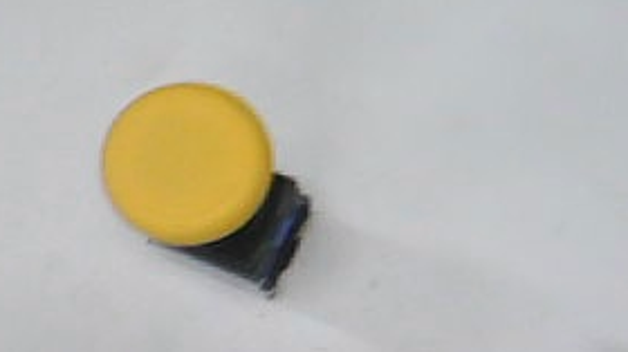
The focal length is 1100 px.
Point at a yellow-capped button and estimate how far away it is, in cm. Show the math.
Pixel: (189, 155)
Opposite edges: (104, 164), (272, 164)
Size in pixels = 272 - 104 = 168 px
Physical size ≈ 3.8 cm
Distance = focal length * physical size / size in pixels = 1100 * 3.8 / 168 = 24.9 cm
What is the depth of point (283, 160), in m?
0.324
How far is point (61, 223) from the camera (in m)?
0.317
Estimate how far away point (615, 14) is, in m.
0.338
